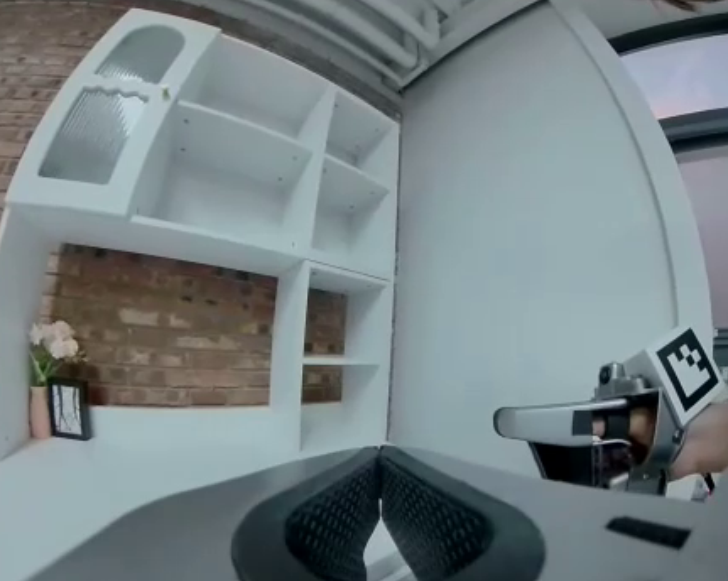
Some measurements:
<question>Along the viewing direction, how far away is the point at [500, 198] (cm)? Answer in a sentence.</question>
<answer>From where the picture was taken, the point at [500, 198] is about 88.0 centimetres away.</answer>
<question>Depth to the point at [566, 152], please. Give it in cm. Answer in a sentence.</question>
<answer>Measured from the camera, the point at [566, 152] is 67.9 centimetres away.</answer>
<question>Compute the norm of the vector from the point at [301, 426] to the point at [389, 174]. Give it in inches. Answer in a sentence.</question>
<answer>The point at [389, 174] lies at a distance from the point at [301, 426] of about 35.6 inches.</answer>
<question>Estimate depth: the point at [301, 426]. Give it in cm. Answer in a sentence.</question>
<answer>In camera coordinates, the point at [301, 426] has a depth of 71.6 centimetres.</answer>
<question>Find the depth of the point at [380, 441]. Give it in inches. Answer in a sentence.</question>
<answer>In camera coordinates, the point at [380, 441] has a depth of 27.2 inches.</answer>
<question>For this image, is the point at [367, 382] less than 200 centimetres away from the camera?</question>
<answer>yes</answer>
